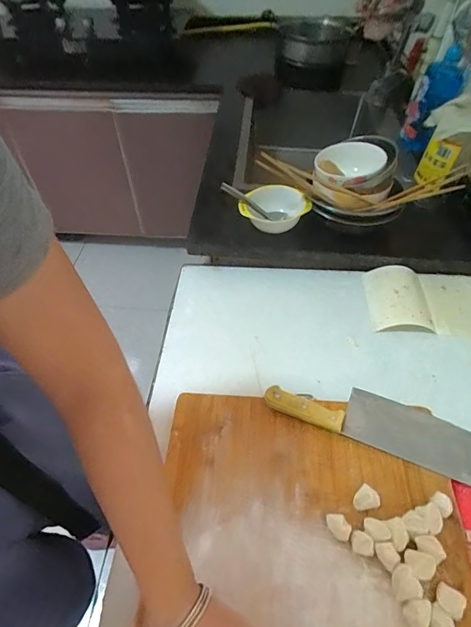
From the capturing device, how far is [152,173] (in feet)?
5.193

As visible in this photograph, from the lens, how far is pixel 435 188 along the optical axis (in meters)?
0.666

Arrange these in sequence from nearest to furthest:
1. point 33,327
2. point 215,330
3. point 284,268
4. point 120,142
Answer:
point 33,327, point 215,330, point 284,268, point 120,142

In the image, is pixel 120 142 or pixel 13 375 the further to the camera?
pixel 120 142

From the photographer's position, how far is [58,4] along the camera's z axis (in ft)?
4.652

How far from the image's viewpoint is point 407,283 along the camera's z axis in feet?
2.334

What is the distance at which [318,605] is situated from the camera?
407 mm

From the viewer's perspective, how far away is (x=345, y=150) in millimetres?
755

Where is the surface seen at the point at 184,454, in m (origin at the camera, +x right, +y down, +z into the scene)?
(-0.069, 0.191, 0.523)

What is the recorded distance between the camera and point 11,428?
381 mm

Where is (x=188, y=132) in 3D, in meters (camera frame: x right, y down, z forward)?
(-0.168, -0.654, 1.391)

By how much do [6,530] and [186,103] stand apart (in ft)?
4.559

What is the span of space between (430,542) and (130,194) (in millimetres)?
1636

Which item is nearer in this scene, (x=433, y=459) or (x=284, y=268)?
(x=433, y=459)

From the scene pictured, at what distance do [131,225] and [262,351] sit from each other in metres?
1.328

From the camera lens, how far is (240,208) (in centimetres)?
75.4

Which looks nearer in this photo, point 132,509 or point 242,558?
point 132,509

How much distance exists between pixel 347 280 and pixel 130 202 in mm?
1264

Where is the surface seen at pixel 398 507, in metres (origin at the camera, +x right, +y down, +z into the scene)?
(0.201, 0.238, 0.474)

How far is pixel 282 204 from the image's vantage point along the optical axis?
2.560 feet

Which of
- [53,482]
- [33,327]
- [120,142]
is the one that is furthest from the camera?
[120,142]

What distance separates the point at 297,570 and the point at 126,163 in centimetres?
157.2

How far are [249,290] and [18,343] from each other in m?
0.518
